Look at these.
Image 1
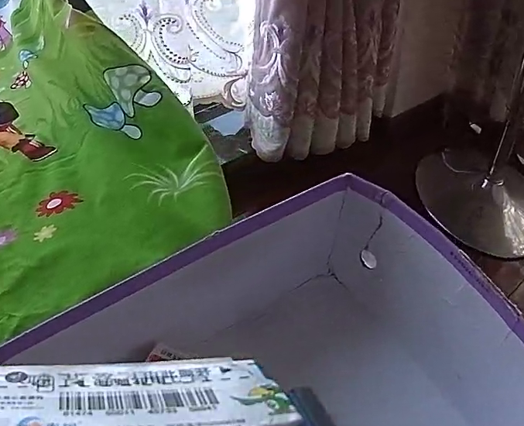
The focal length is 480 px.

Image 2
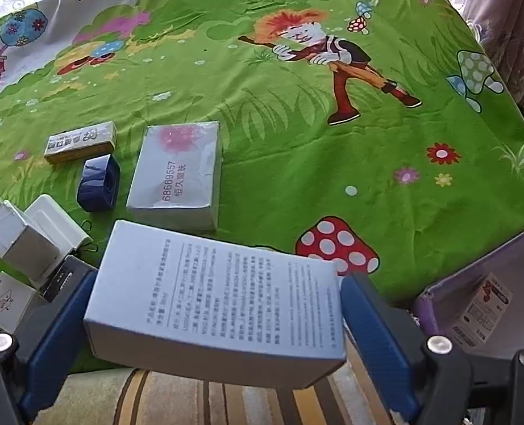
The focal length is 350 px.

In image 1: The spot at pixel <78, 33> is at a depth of 41.9 centimetres.
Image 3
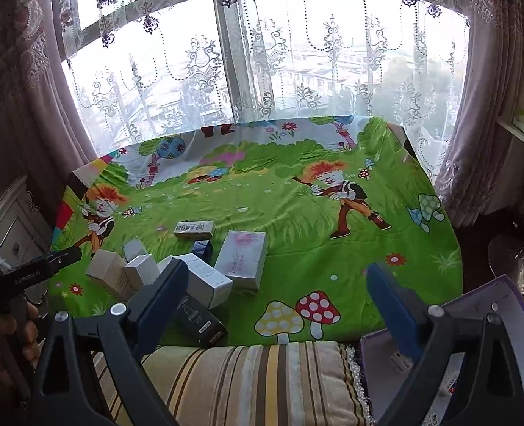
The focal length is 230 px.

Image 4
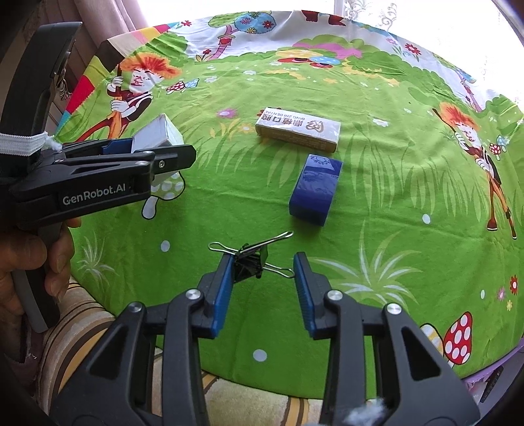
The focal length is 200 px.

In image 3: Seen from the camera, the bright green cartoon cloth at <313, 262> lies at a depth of 35.5 centimetres.
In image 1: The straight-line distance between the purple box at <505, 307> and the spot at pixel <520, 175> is 125.3 centimetres.
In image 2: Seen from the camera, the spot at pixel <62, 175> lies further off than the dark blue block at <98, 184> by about 4.1 centimetres.
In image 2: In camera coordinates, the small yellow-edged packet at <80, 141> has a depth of 31.6 centimetres.
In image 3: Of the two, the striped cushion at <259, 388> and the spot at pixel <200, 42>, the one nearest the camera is the striped cushion at <259, 388>.
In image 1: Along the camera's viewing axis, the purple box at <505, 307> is 28.4 centimetres out.
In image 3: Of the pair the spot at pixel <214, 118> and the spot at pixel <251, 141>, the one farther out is the spot at pixel <214, 118>.
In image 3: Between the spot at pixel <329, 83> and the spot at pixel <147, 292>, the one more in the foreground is the spot at pixel <147, 292>.
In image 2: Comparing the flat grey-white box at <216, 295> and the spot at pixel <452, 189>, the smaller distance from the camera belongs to the flat grey-white box at <216, 295>.
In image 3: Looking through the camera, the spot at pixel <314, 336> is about 26.7 centimetres away.
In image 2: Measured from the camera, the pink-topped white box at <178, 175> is 26.0 centimetres away.
